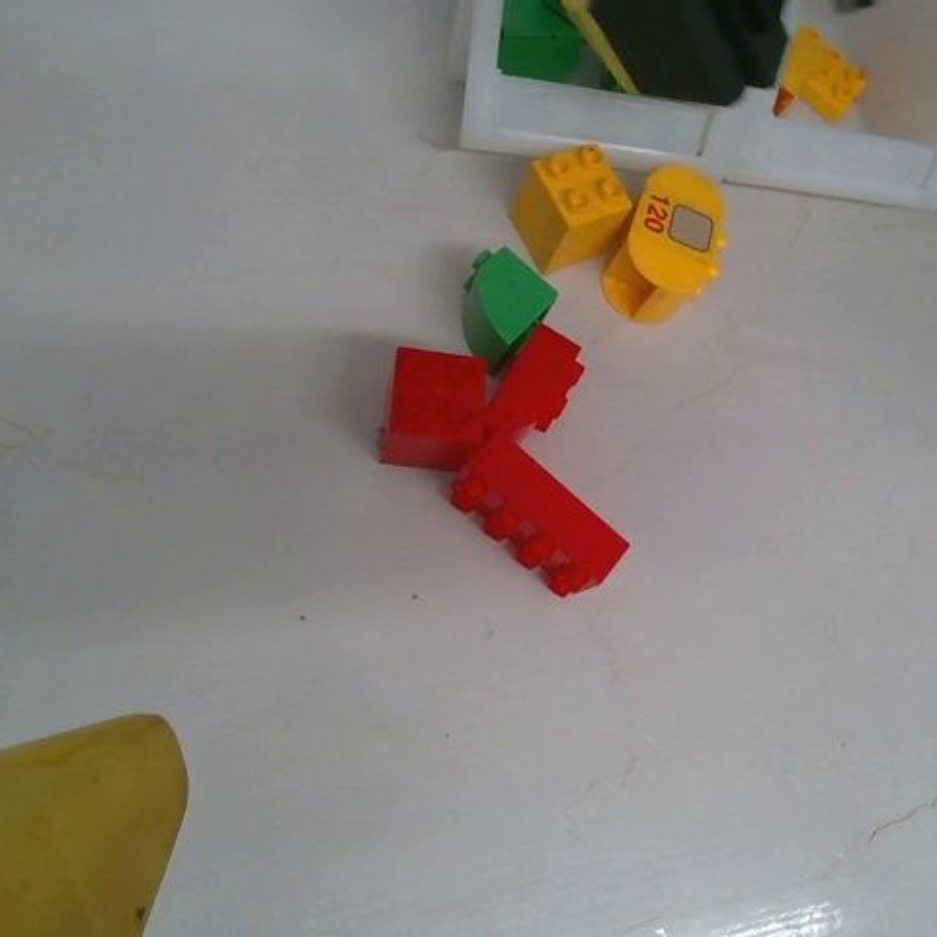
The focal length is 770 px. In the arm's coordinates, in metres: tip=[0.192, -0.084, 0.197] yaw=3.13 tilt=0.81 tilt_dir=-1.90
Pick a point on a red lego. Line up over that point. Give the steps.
Red lego: at (526, 508)
Going straight down, the gripper lands at: (396, 730)
Offset right in the picture ≈ 0.037 m
Offset up in the picture ≈ 0.073 m
Picture right, in the arm's axes = (cos(yaw), sin(yaw)) = (cos(3.13), sin(3.13)) = (-1.000, 0.012)
Picture up, in the arm's axes = (-sin(yaw), cos(yaw)) = (-0.012, -1.000)
Move = offset right × picture right + offset up × picture up = 0.037 × (-1.000, 0.012) + 0.073 × (-0.012, -1.000) = (-0.038, -0.073) m
New position = tip + move = (0.192, -0.084) + (-0.038, -0.073) = (0.154, -0.157) m
Length of the move = √((-0.038)² + (-0.073)²) = 0.082 m
Lined up before moving (within 0.02 m)? 0.082 ≥ 0.02, so no
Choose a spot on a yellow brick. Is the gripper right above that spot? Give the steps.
Yellow brick: at (570, 213)
Going straight down, the gripper lands at: (396, 730)
Offset right in the picture ≈ 0.052 m
Offset up in the picture ≈ 0.191 m
Picture right, in the arm's axes = (cos(yaw), sin(yaw)) = (cos(3.13), sin(3.13)) = (-1.000, 0.012)
Picture up, in the arm's axes = (-sin(yaw), cos(yaw)) = (-0.012, -1.000)
Move = offset right × picture right + offset up × picture up = 0.052 × (-1.000, 0.012) + 0.191 × (-0.012, -1.000) = (-0.054, -0.190) m
New position = tip + move = (0.192, -0.084) + (-0.054, -0.190) = (0.138, -0.274) m
Length of the move = √((-0.054)² + (-0.190)²) = 0.198 m
Lined up (within 0.02 m)? 0.198 ≥ 0.02, so no
